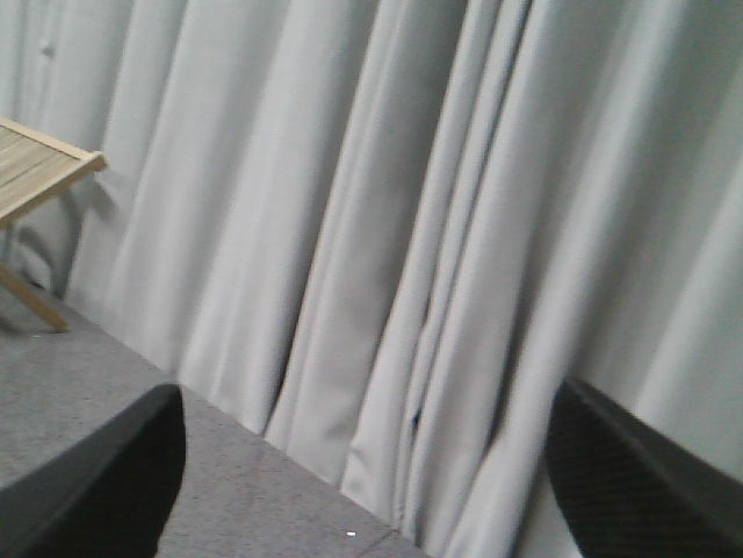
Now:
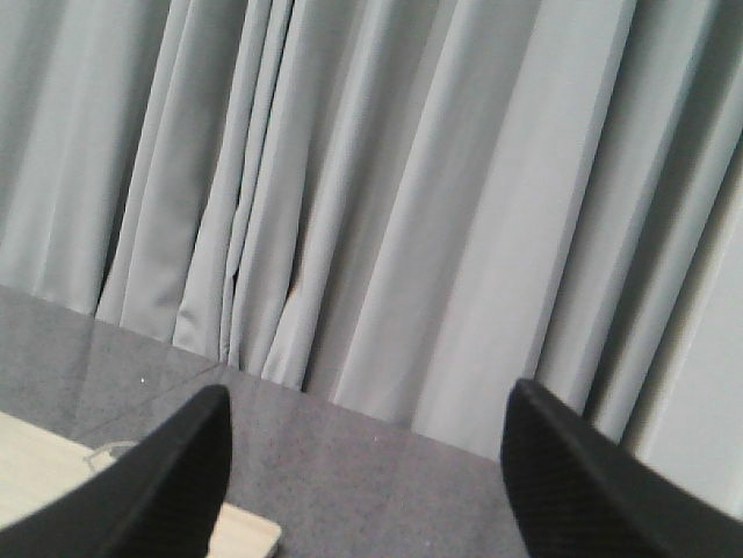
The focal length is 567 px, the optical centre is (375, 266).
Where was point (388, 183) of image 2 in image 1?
[655, 306]
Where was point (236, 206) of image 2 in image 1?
[422, 325]
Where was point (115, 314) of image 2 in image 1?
[284, 439]
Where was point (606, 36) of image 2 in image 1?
out of view
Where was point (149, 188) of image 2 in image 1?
[324, 294]
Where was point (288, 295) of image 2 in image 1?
[488, 448]
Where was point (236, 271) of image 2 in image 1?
[418, 412]
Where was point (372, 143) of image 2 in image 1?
[629, 244]
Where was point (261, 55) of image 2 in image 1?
[468, 123]
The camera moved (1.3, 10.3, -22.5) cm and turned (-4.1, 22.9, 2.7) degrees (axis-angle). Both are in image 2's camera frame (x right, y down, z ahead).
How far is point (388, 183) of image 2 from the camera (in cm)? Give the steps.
Same point in image 1: (655, 306)
Lens distortion: small
With the camera's turn undone = (655, 306) rotated by (4.1, -22.9, -2.7) degrees = (409, 256)
Disparity in y = 256 - 183 = 73 px
Pixels from centre = 256 - 266 = -10 px
Depth = (focal length · move down - pixels from centre · move ahead) / disparity = (567 · 10.3 - (-10) · (-22.5)) / 73 = (5840.1 - 225) / 73 = 5615.1 / 73 = 76.9 cm
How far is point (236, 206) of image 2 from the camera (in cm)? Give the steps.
Same point in image 1: (422, 325)
Lens distortion: small
With the camera's turn undone = (422, 325) rotated by (4.1, -22.9, -2.7) degrees = (191, 289)
Disparity in y = 289 - 206 = 83 px
Pixels from centre = 289 - 266 = 23 px
Depth = (focal length · move down - pixels from centre · move ahead) / disparity = (567 · 10.3 - 23 · (-22.5)) / 83 = (5840.1 - (-517.5)) / 83 = 6357.6 / 83 = 76.6 cm
